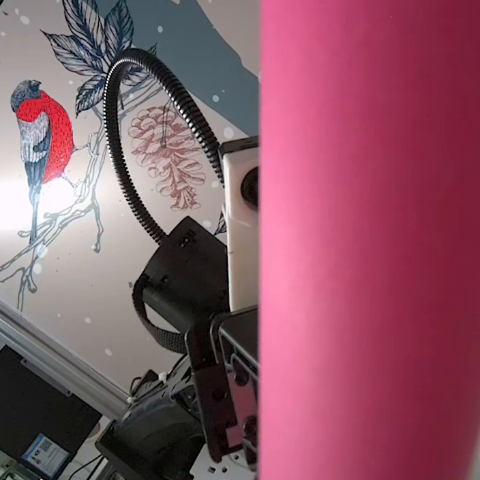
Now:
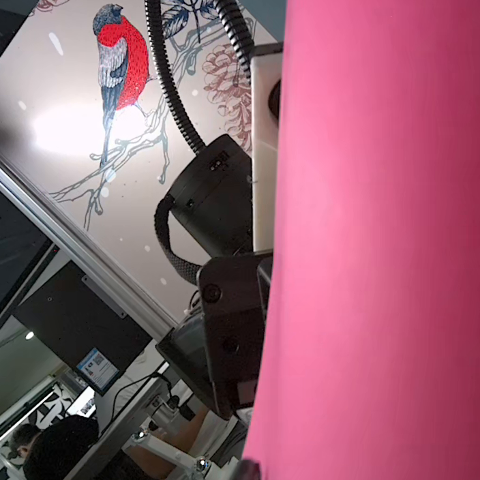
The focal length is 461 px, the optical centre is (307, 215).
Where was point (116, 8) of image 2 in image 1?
[34, 84]
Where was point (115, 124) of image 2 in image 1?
[42, 198]
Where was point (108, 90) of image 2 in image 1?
[31, 165]
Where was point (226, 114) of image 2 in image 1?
[157, 175]
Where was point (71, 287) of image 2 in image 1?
[11, 371]
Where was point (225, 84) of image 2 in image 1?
[152, 147]
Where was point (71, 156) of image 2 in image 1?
out of view
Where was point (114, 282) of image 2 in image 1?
[56, 361]
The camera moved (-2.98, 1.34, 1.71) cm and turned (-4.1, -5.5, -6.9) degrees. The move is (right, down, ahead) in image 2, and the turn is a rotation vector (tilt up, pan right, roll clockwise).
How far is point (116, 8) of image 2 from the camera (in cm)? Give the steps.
In image 1: (34, 84)
Lens distortion: small, but non-square pixels can throw off triangulation
Depth by eye ≈ 74.6 cm
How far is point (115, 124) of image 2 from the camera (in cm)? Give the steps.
In image 1: (42, 198)
Lens distortion: small, but non-square pixels can throw off triangulation
Depth by eye ≈ 78.2 cm
